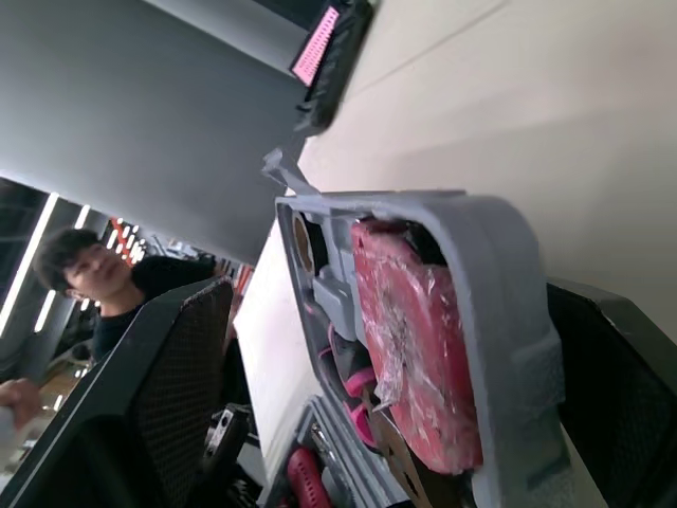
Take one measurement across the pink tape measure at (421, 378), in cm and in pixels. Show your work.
True span ≈ 4.8 cm
Edges: (393, 223), (438, 472)
Span in pixels = sqrt((438 - 393)^2 + (472 - 223)^2) = 253 px
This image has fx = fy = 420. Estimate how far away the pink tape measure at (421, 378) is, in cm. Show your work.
Distance = focal length * true span / span in pixels = 420 * 4.8 / 253 = 8.0 cm
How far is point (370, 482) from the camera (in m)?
0.19
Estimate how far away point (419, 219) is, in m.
0.07
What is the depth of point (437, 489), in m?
0.10
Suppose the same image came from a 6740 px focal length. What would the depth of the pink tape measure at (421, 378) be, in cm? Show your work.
Distance = focal length * true span / span in pixels = 6740 * 4.8 / 253 = 127.9 cm
